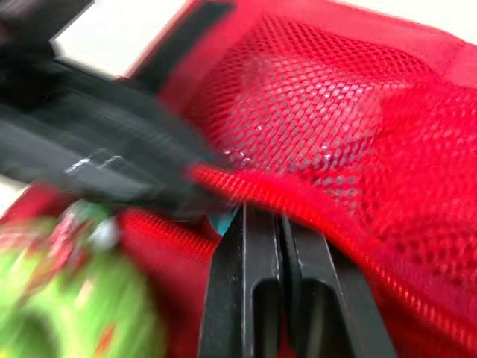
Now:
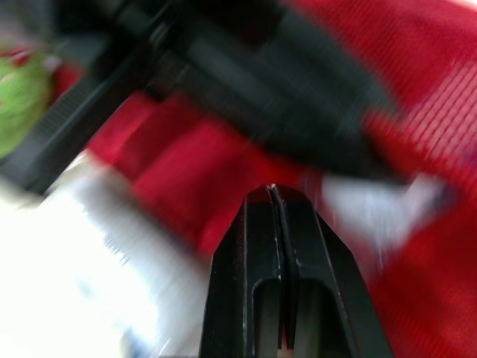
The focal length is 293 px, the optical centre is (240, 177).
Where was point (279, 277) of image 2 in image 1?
on the gripper
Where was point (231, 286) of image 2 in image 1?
on the gripper
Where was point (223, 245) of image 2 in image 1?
on the gripper
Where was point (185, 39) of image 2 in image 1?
moved
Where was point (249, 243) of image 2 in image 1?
on the gripper
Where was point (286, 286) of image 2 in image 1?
on the gripper
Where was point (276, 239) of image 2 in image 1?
on the gripper
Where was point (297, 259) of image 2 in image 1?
on the gripper
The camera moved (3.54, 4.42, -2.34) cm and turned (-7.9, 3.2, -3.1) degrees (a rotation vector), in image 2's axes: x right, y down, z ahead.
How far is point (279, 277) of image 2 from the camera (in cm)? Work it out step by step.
Same point in image 1: it moves with the camera, so can't triangulate
Depth ≈ 5.6 cm
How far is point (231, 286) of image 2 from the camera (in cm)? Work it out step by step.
Same point in image 1: it moves with the camera, so can't triangulate
Depth ≈ 5.7 cm
